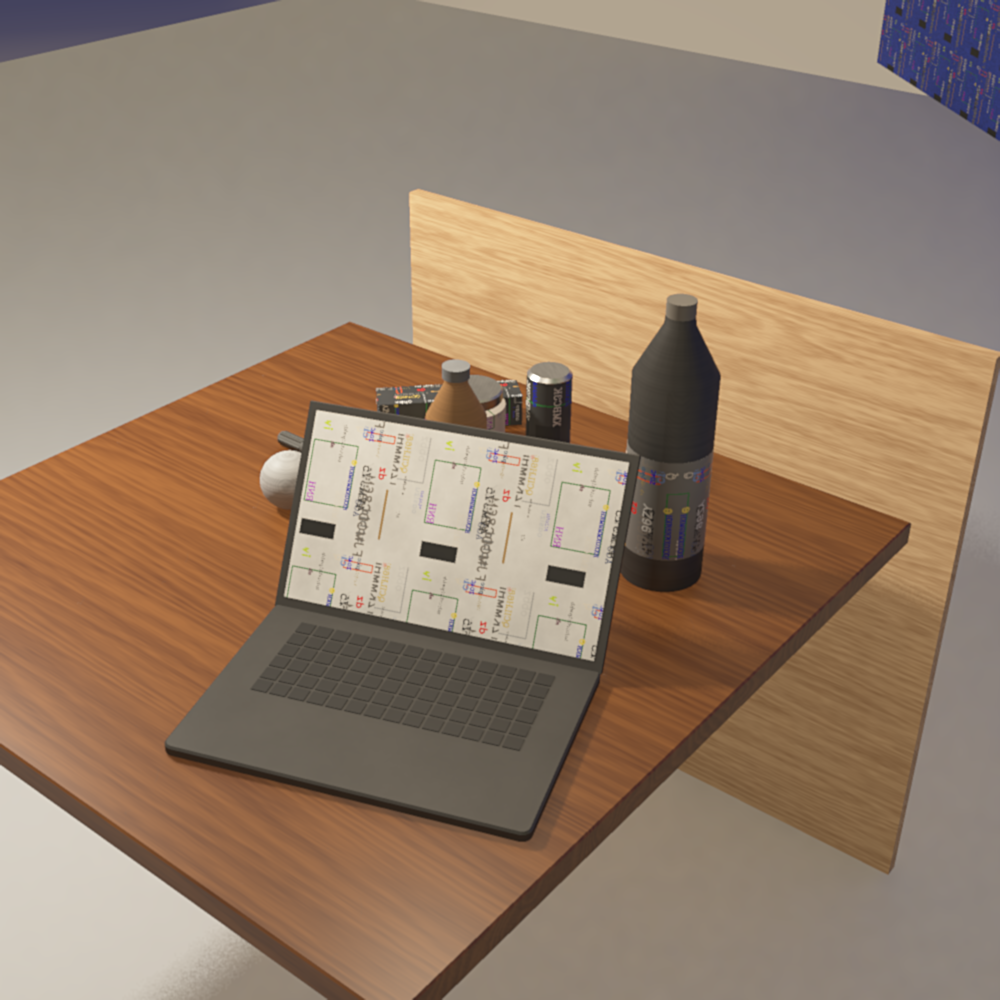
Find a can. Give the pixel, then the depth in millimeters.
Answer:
(549, 401), 1617 millimeters

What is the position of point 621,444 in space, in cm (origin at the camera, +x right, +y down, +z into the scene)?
(15.1, -6.9, 175.4)

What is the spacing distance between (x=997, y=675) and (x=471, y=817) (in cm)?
154.7

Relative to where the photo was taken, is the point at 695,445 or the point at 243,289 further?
the point at 243,289

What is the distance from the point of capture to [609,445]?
1.751 metres

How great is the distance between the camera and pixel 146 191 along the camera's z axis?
4.566 meters

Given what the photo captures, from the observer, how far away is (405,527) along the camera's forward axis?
1400 millimetres

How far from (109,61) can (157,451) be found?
478.0cm

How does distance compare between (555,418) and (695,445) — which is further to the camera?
(555,418)

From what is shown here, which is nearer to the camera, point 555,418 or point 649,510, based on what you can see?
point 649,510

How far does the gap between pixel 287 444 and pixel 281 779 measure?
59.6 cm

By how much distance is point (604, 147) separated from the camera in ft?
16.444

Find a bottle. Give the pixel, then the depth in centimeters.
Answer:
(671,452), 139.3 centimeters

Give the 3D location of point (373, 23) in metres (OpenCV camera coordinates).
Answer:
(-0.593, -2.235, 6.628)

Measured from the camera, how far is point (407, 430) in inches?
55.22

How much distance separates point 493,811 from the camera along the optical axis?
1182 millimetres

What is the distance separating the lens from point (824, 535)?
62.11 inches

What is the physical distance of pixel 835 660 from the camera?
6.380 feet

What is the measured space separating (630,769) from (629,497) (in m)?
0.259
